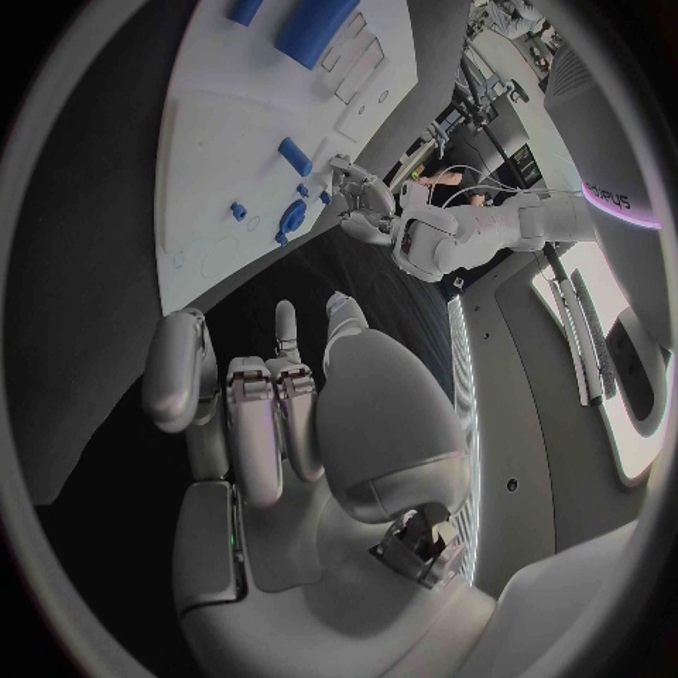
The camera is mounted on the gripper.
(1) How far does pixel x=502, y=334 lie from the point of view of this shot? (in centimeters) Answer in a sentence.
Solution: The camera is separated from pixel x=502, y=334 by 224.4 centimeters.
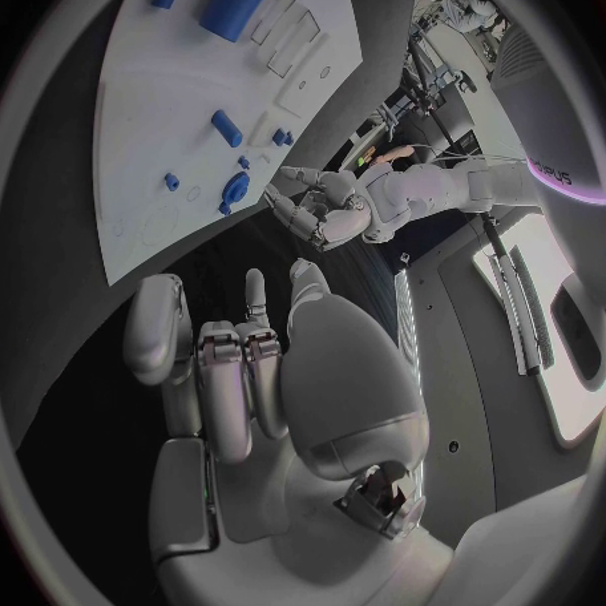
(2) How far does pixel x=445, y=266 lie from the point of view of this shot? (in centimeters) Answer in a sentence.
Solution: The camera is separated from pixel x=445, y=266 by 276.3 centimeters.
